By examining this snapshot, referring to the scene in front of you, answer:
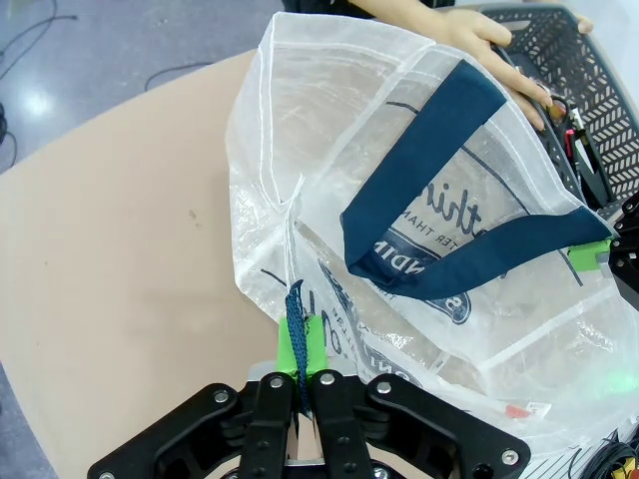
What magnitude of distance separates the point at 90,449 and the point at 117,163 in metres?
0.34

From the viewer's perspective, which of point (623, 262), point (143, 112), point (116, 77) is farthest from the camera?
point (116, 77)

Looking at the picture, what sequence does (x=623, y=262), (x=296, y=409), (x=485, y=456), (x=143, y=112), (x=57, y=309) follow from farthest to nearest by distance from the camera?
(x=143, y=112) > (x=57, y=309) > (x=623, y=262) > (x=296, y=409) > (x=485, y=456)

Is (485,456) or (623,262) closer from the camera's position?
(485,456)

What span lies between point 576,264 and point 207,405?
0.771 ft

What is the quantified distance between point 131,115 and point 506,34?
42.0cm

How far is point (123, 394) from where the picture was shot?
1.087 ft

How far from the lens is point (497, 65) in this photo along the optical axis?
279mm

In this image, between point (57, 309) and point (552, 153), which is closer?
point (552, 153)

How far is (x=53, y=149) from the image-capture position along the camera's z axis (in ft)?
1.15

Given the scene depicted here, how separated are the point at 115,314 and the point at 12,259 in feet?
0.54

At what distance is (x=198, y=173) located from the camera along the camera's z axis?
37.5 centimetres

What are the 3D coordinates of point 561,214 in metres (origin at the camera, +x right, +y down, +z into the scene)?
(0.143, -0.018, 0.180)

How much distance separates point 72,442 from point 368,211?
421mm

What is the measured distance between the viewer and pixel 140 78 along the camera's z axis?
4.258 ft

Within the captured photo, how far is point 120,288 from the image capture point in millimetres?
347

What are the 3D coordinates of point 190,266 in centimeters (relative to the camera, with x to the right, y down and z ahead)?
(-13.4, 2.3, 36.1)

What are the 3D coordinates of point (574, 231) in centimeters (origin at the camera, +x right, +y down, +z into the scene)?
(15.5, -0.8, 18.2)

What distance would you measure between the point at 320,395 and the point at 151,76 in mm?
1592

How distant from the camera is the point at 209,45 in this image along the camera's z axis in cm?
135.6

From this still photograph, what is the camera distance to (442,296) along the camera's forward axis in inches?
10.21

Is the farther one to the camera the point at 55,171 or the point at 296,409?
the point at 55,171

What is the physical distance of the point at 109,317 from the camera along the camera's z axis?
1.117 feet
